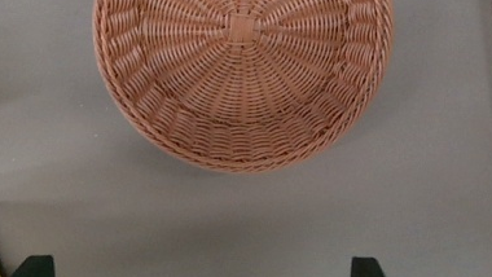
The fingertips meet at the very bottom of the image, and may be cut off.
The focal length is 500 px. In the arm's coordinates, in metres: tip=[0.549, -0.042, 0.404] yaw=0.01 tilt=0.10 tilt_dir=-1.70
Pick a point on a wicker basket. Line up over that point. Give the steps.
Wicker basket: at (245, 16)
Going straight down, the gripper lands at: (235, 58)
Offset right in the image ≈ 0.010 m
Offset up in the image ≈ 0.045 m
Image right, in the arm's axes = (cos(yaw), sin(yaw)) = (cos(0.01), sin(0.01)) = (1.000, 0.010)
Image up, in the arm's axes = (-sin(yaw), cos(yaw)) = (-0.010, 1.000)
Move = offset right * image right + offset up * image up = 0.010 * (1.000, 0.010) + 0.045 * (-0.010, 1.000) = (0.010, 0.045) m
Target = tip + move = (0.549, -0.042) + (0.010, 0.045) = (0.559, 0.003) m
Length of the move = sqrt(0.010^2 + 0.045^2) = 0.046 m
Lined up to begin with (within 0.02 m)? 0.046 >= 0.02, so no
